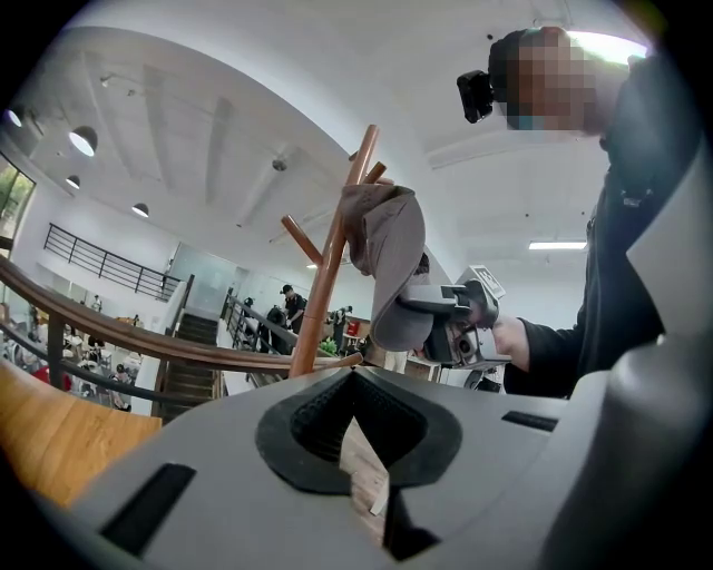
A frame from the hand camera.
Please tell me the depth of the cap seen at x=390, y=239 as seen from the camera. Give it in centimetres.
15.8 centimetres
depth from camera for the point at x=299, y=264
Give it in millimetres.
5824 millimetres
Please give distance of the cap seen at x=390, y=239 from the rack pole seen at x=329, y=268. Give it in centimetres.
9.4 centimetres
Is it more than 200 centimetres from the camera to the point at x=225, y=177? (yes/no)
Yes
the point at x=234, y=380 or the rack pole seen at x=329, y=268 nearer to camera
The rack pole seen at x=329, y=268
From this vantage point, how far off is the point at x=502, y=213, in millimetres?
2066 millimetres
